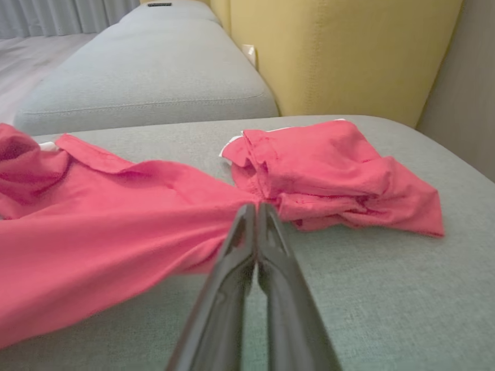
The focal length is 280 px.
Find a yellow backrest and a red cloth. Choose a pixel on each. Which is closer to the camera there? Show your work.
Yellow backrest: at (346, 24), depth ~ 48.2 cm
Red cloth: at (311, 166), depth ~ 20.8 cm
Comparison: 20.8 < 48.2
Answer: red cloth
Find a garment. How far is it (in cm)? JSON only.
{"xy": [110, 223], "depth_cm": 15.1}
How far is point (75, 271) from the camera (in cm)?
13.9
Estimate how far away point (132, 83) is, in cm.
59.1
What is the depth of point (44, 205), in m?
0.22
